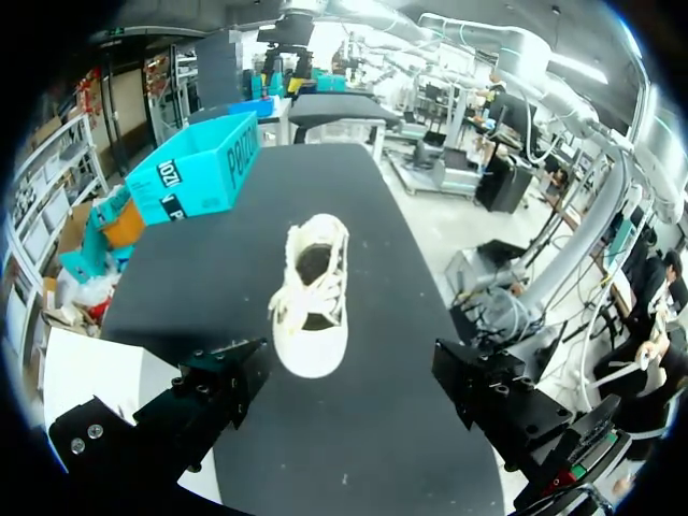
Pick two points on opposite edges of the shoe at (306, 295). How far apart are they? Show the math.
Physical size ~ 8.9 cm
Opposite edges: (272, 295), (345, 296)
Apparent size = sqrt((345 - 272)**2 + (296 - 295)**2) = 73 px
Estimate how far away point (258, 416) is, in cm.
22.2
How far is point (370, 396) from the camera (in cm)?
25.7
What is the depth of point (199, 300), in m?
0.32
